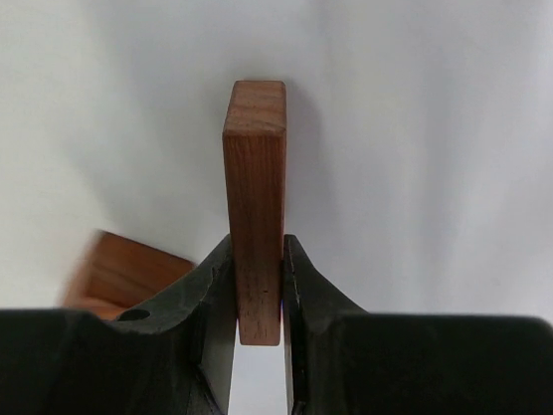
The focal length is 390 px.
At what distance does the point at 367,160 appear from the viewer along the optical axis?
13.7 cm

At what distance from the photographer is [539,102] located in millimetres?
127

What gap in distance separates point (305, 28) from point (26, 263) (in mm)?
140

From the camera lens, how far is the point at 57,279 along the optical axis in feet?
0.538

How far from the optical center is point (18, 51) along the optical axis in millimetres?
101

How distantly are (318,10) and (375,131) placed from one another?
1.75 inches

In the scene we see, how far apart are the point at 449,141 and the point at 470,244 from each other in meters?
0.062

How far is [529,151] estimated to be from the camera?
5.55 inches

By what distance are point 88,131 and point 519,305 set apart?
0.228 metres

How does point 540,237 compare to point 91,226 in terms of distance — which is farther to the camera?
point 540,237

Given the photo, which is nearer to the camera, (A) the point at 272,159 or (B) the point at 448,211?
(A) the point at 272,159

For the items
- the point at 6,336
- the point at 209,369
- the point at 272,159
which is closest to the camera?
the point at 6,336

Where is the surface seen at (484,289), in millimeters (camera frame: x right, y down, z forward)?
(107, 42, 200)

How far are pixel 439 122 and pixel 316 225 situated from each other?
5.9 cm

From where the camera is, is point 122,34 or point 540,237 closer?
point 122,34

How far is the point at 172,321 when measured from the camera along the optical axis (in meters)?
0.068

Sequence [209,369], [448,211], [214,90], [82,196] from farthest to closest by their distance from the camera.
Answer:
[448,211] > [82,196] > [214,90] > [209,369]

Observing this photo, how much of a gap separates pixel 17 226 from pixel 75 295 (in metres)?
0.035

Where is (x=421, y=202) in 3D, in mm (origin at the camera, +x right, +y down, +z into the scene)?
(57, -2, 153)

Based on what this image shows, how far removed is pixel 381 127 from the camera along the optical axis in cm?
12.8

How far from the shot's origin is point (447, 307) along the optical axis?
20.8 cm

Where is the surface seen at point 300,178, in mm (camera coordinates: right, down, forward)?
(9, -10, 139)

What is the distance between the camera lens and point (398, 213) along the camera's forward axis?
156 mm
